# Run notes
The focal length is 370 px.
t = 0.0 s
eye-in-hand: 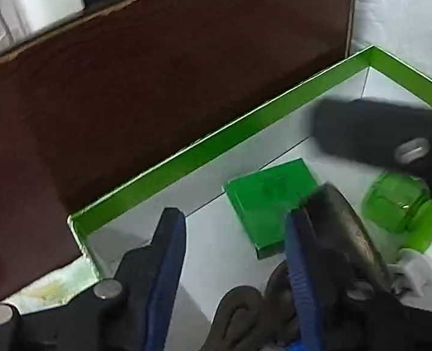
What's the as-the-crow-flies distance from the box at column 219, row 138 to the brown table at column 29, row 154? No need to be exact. roughly 0.11 metres
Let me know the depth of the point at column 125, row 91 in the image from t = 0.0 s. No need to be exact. roughly 0.17 metres
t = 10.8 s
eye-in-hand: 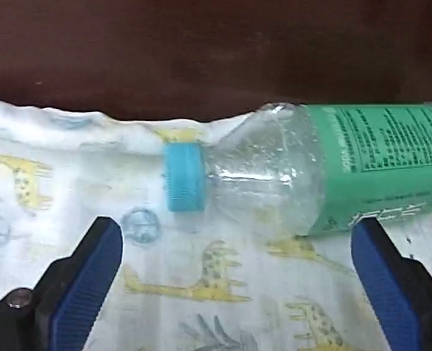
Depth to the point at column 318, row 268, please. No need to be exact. roughly 0.17 metres
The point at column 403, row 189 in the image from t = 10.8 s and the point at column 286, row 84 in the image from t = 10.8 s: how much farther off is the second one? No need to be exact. roughly 0.03 metres
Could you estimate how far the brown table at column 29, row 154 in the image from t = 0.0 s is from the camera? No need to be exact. roughly 0.16 metres
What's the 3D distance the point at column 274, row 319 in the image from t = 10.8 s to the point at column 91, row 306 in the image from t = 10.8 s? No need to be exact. roughly 0.09 metres
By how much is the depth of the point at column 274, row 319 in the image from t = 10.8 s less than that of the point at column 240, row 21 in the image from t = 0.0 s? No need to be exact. 0.03 metres
